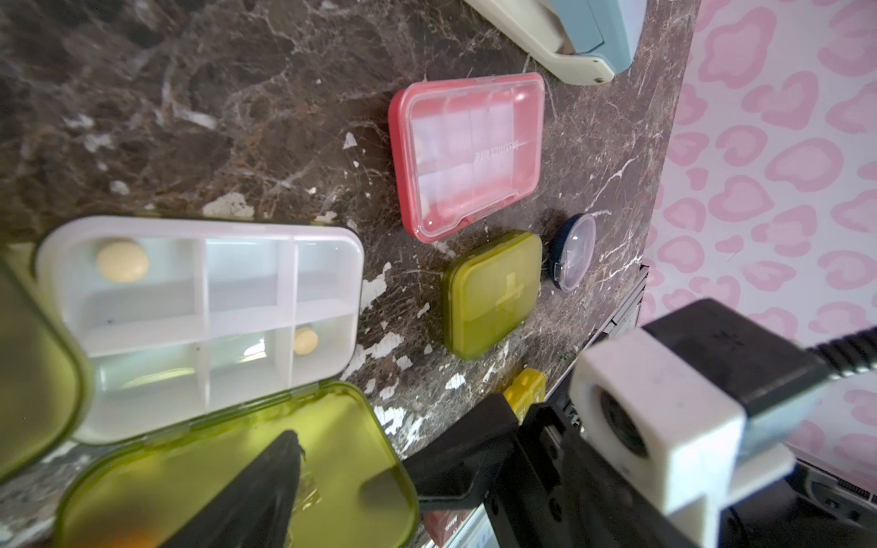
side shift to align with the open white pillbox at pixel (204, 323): Left: 0.082 m
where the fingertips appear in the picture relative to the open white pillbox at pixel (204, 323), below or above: Below
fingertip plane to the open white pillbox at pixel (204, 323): 0.030 m
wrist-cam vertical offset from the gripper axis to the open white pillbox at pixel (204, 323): Up: 0.022 m
